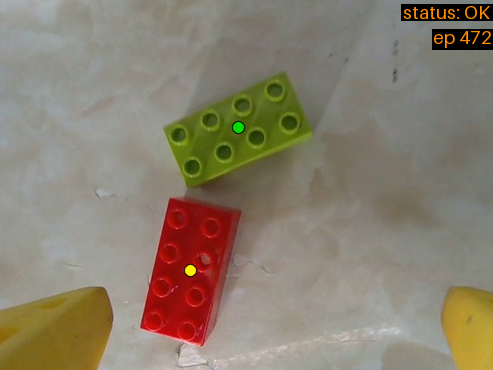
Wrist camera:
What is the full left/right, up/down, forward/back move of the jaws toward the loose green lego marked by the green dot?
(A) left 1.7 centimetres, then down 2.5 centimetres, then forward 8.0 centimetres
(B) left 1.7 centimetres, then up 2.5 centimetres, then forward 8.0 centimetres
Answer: B
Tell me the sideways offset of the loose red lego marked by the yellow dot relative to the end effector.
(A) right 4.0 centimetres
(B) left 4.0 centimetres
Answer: B
